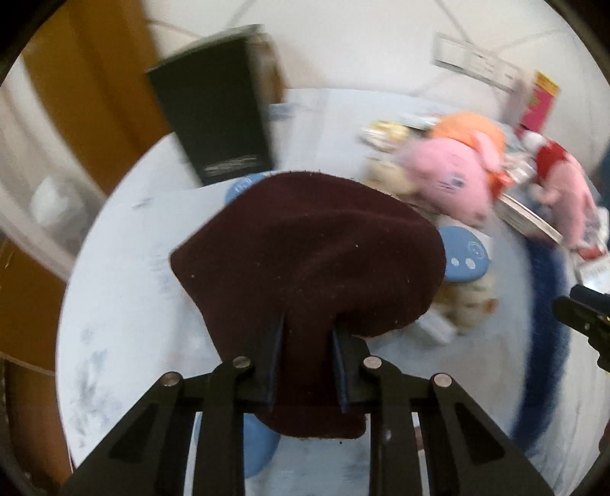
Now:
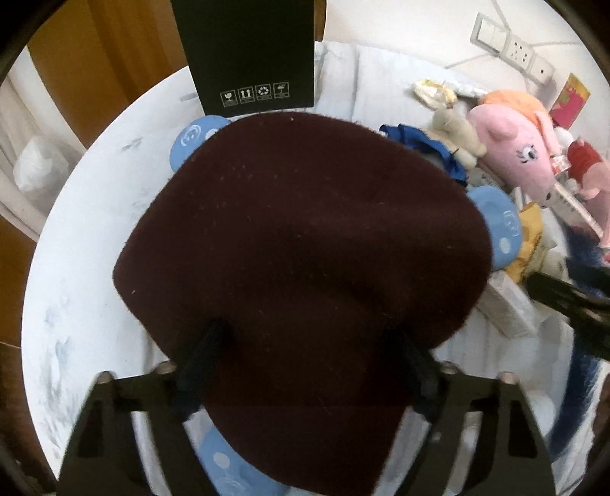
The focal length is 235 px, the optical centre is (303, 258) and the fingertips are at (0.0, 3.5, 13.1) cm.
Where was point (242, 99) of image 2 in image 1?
[223, 169]
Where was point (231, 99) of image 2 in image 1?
[214, 170]
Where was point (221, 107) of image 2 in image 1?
[208, 176]
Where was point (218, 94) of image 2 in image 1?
[205, 168]
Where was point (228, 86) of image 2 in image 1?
[211, 162]
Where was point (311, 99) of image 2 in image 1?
[272, 164]
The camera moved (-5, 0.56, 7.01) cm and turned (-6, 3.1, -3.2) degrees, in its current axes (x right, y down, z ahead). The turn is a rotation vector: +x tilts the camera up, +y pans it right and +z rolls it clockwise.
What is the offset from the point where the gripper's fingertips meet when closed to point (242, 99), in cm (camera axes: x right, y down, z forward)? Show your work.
Match in image 1: (223, 169)
Lens distortion: too large to triangulate
Depth ≈ 18.1 cm
Right of the camera ≈ -5.8 cm
Down from the camera ≈ -15.2 cm
From the fingertips = (right, down, depth) − fingertips = (-5.8, -15.2, 18.1) − (0.0, 3.5, 13.1) = (-5.8, -18.7, 5.0) cm
Would closing now pinch that exact spot? no
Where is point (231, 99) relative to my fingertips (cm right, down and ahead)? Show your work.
Match in image 1: (214, 170)
Lens distortion: too large to triangulate
Depth ≈ 17.9 cm
Right of the camera ≈ -6.9 cm
Down from the camera ≈ -15.2 cm
From the fingertips = (right, down, depth) − fingertips = (-6.9, -15.2, 17.9) − (0.0, 3.5, 13.1) = (-6.9, -18.7, 4.8) cm
Would closing now pinch that exact spot? no
